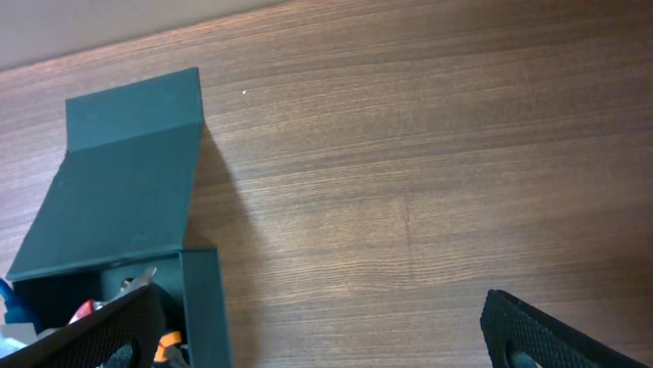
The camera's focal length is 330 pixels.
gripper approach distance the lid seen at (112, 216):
10 in.
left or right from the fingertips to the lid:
Left.
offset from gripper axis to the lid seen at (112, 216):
9 in left and 5 in down.
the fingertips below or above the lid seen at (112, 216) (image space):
Below.
